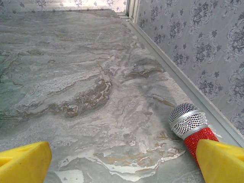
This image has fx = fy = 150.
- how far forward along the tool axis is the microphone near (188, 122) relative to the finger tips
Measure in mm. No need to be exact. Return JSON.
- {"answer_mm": 89}
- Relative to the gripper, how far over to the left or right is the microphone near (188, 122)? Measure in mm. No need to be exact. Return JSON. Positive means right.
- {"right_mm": 87}
